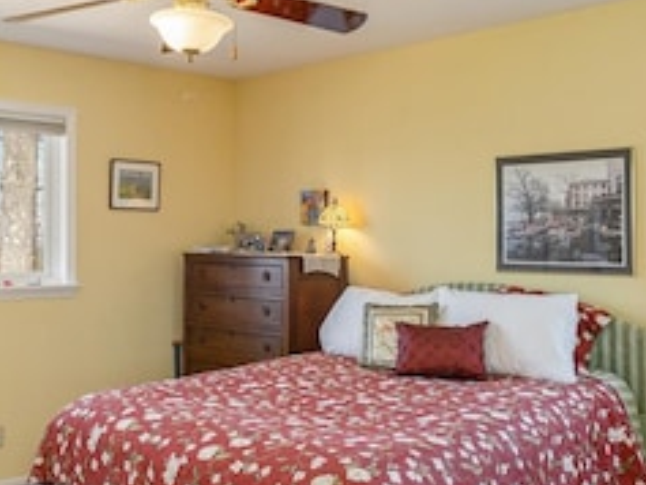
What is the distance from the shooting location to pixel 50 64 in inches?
174

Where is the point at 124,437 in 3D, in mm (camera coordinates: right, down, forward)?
(-669, 649, 2643)

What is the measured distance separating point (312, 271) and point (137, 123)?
4.54ft

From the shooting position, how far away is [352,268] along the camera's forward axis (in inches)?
189

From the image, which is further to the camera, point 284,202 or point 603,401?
point 284,202

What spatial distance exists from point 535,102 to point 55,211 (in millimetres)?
2593

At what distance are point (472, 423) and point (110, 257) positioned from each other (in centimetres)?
266

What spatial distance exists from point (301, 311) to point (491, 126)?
1362mm

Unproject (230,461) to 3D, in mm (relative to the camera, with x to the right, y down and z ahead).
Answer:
(-281, 645, 2369)

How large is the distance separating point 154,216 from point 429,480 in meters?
3.05

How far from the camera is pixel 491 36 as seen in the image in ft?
14.0

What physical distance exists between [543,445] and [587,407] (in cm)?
47

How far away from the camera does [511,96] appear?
4.19 metres

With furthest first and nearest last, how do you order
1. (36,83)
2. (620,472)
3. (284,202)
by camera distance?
(284,202) → (36,83) → (620,472)

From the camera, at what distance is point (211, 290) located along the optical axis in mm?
4819

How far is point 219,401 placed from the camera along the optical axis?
2998mm

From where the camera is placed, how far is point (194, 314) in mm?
4901

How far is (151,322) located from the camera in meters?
4.94

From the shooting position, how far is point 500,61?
4.23 metres

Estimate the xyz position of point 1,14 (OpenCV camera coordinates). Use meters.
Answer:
(-1.52, -1.07, 3.73)

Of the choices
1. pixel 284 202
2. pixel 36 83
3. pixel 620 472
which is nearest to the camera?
pixel 620 472

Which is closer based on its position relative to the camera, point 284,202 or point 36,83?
point 36,83

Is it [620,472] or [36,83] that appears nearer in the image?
[620,472]
